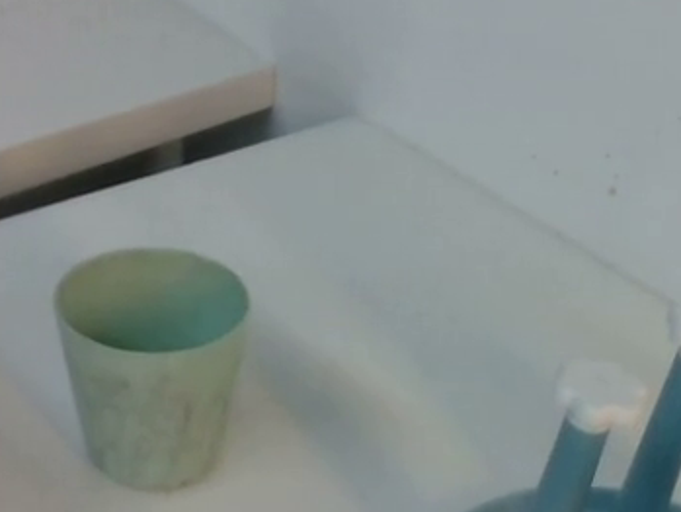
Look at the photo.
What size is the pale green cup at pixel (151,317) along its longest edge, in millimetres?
Around 104 mm, longest side.
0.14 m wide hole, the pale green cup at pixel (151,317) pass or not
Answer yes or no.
Yes.
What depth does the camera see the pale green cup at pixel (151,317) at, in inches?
Approximately 20.5 in.
